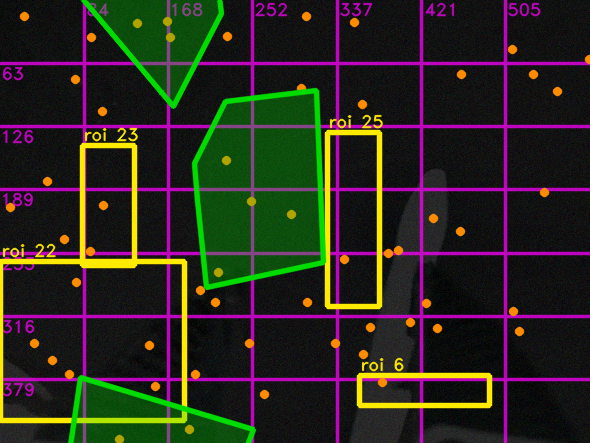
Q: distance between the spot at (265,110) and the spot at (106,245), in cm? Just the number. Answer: 7.6
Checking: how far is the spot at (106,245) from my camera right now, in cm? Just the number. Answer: 17.8
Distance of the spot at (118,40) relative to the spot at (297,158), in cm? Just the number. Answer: 5.6
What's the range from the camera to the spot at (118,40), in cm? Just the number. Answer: 13.9
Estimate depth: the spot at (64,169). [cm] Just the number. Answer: 16.5
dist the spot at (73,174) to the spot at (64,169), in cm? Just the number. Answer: 0.3
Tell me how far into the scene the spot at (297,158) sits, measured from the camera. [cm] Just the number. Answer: 14.7
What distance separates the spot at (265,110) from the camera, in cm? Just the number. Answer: 14.2
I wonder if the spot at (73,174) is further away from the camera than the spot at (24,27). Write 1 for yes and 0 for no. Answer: 1
